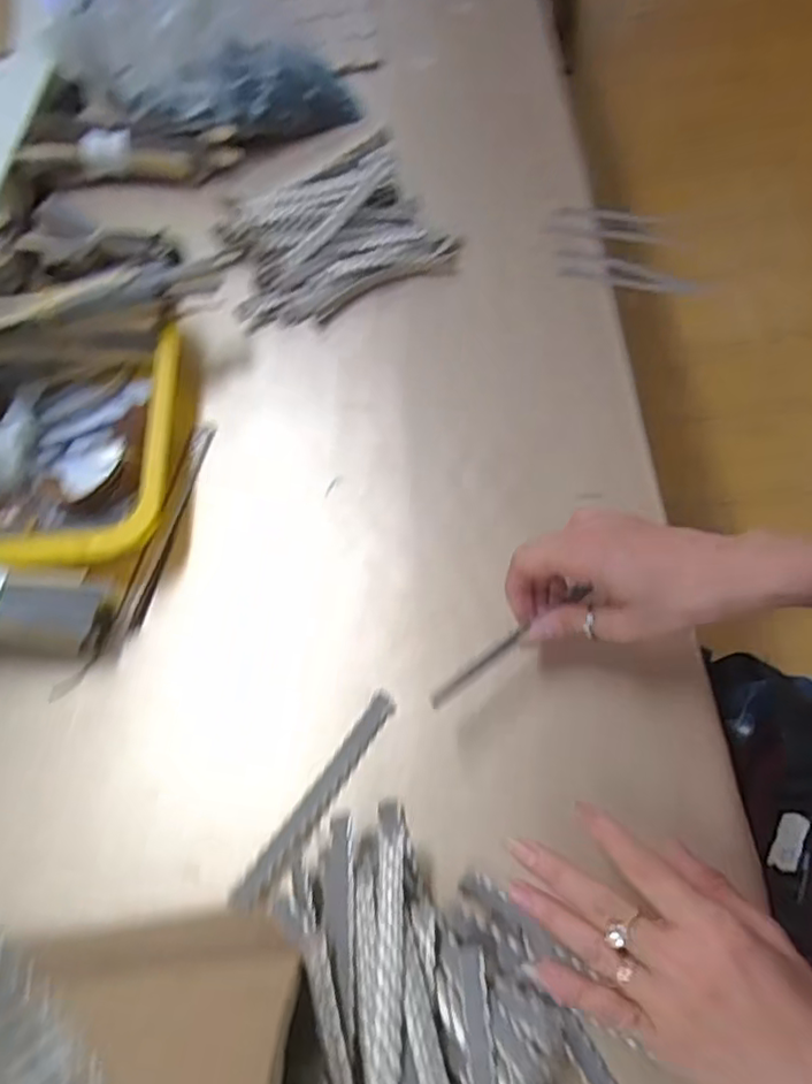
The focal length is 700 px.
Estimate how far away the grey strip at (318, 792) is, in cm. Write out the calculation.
Endpoints: (393, 699), (240, 909)
Physical size ≈ 14.7 cm
Size in pixels = sqrt((393 - 240)^2 + (909 - 699)^2) = 260 px
Depth = focal length * physical size / size in pixels = 700 * 14.7 / 260 = 39.6 cm
